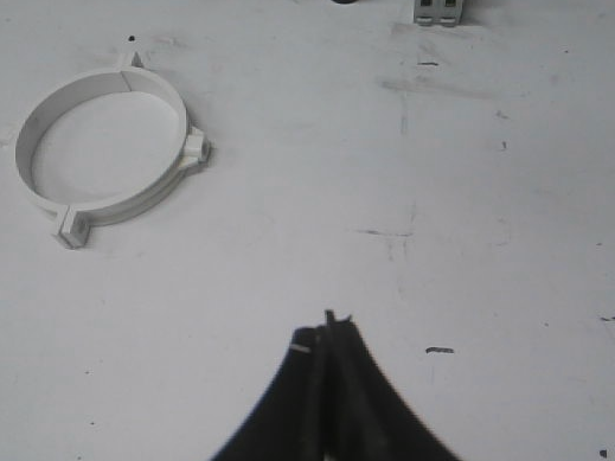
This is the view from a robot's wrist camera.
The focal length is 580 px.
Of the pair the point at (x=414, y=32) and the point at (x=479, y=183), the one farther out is the point at (x=414, y=32).
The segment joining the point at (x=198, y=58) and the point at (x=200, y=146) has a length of 9.7 cm.
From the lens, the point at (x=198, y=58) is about 45.0 cm away.
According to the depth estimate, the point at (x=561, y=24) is 43.5 cm from the camera.
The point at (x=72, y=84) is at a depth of 42.3 cm.
